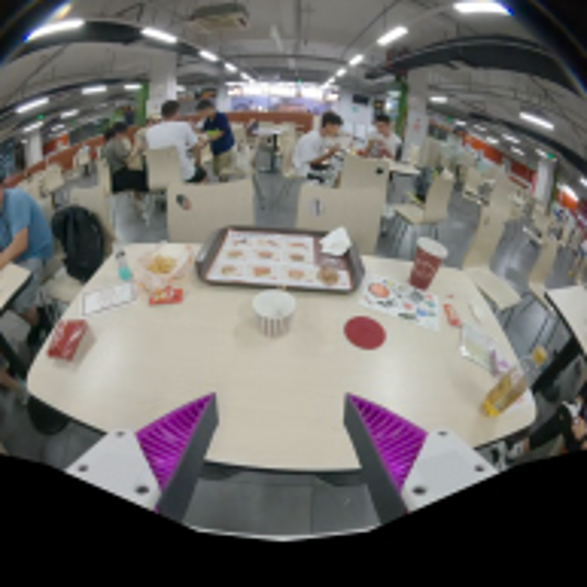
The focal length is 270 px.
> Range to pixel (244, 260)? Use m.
0.705 m.
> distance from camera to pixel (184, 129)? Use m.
1.873 m.
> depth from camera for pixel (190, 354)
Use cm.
45.9 cm.
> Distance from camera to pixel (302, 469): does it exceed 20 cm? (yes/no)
Yes.
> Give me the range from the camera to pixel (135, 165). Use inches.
89.2 in.
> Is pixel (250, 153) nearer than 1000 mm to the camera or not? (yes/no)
No.
